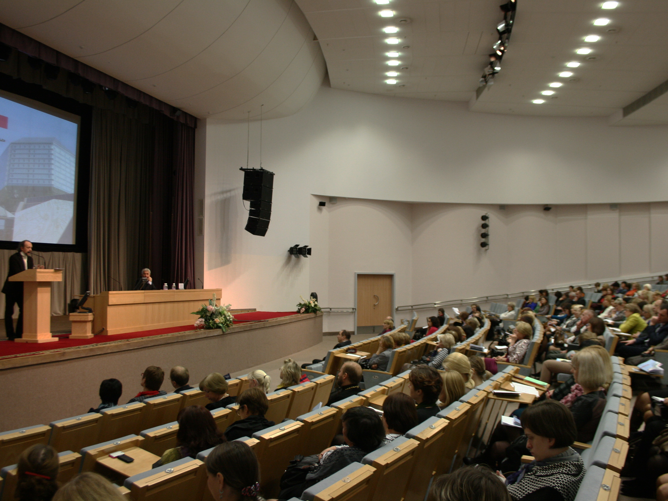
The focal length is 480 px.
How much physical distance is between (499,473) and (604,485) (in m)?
1.00

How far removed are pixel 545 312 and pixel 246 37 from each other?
9.07 m

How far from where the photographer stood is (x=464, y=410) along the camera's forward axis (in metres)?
2.74

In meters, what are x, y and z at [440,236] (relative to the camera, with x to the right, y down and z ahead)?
(3.12, -0.42, 13.79)

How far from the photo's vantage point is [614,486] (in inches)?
66.0

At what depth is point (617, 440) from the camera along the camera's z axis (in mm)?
2125

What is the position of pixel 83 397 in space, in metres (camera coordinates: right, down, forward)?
(-2.69, 1.58, 5.27)

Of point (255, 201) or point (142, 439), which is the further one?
point (255, 201)

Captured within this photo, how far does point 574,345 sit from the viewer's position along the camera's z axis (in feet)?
20.5

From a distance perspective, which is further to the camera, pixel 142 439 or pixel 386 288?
pixel 386 288

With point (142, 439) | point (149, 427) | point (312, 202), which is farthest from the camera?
point (312, 202)

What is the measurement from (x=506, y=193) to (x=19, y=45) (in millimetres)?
11666

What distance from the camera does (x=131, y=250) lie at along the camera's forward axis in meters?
10.5

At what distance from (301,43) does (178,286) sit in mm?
5439

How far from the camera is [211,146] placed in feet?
34.8

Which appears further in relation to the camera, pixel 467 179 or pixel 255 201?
pixel 467 179

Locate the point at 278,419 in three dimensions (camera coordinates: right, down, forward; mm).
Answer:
(-404, 1243, 3554)

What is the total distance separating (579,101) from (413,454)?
1292cm

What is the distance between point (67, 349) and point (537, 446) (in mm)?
4873

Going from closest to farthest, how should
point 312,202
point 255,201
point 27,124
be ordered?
point 27,124
point 255,201
point 312,202

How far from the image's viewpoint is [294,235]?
11853mm

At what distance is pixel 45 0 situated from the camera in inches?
233

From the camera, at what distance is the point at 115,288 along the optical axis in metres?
10.1
